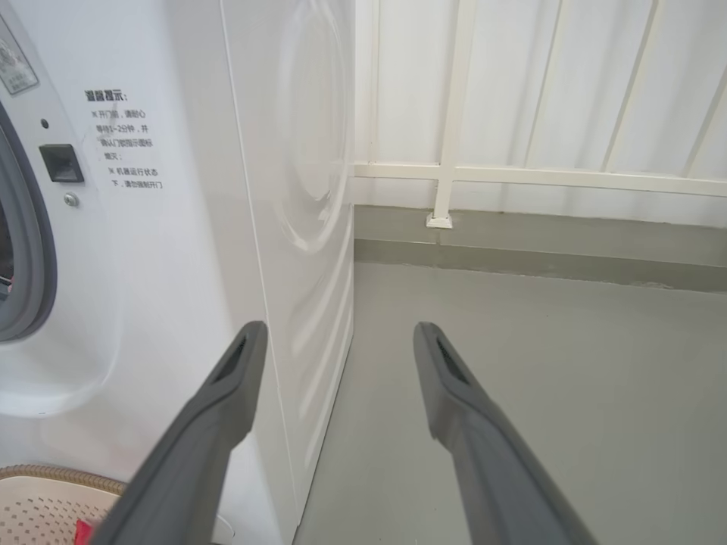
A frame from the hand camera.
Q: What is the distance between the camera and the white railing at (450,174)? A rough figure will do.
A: around 112 cm
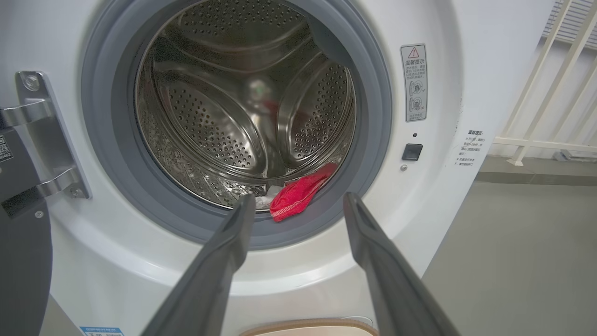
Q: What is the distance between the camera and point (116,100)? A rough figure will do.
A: around 23 cm
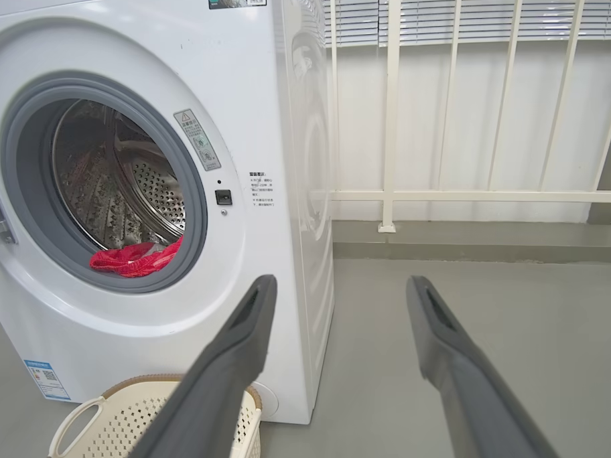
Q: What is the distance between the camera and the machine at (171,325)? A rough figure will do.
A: around 59 cm
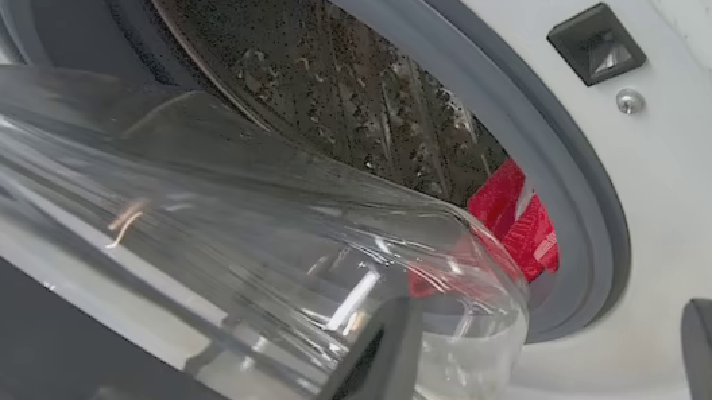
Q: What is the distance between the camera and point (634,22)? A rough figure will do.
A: around 17 cm
